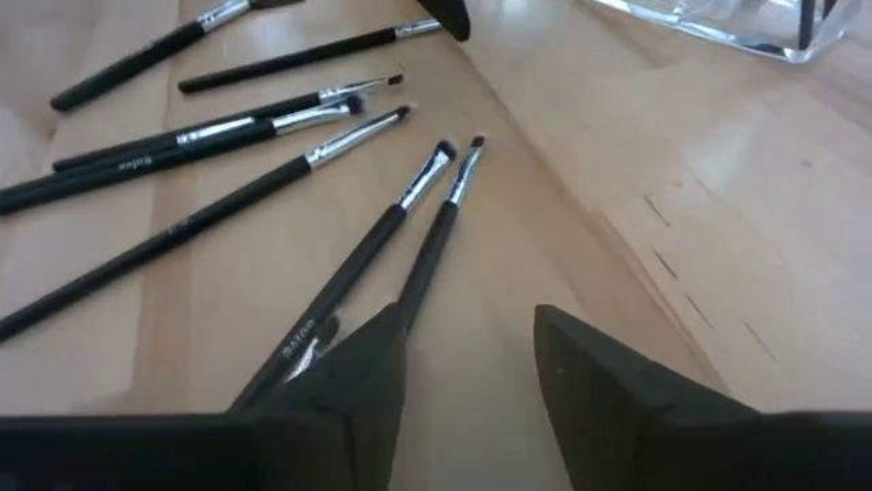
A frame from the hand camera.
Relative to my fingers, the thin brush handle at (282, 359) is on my left.
